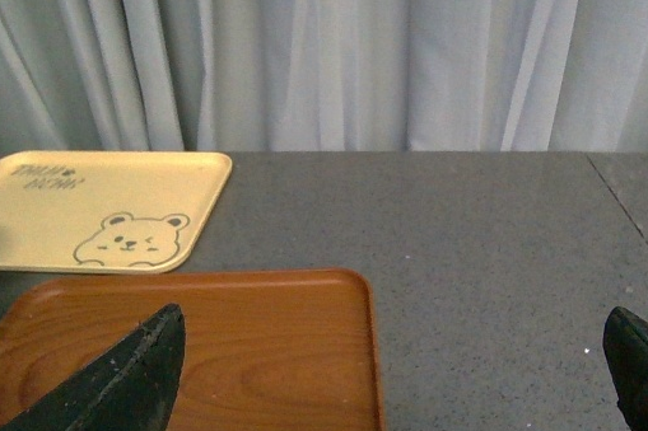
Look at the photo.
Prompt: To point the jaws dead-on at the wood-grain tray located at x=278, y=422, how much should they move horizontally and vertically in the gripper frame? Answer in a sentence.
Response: The planar move that aligns the end effector with the wood-grain tray located at x=278, y=422 is 6.0 centimeters to the left and 23.3 centimeters down.

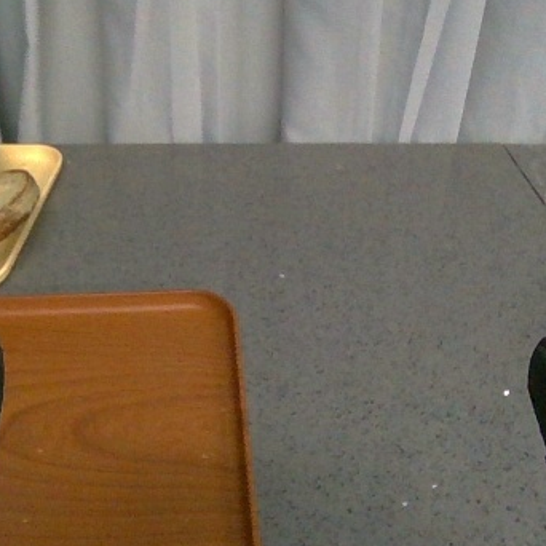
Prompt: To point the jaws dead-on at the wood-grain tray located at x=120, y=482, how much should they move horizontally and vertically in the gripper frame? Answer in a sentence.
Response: The planar move that aligns the end effector with the wood-grain tray located at x=120, y=482 is 6.0 centimeters to the left and 23.4 centimeters down.

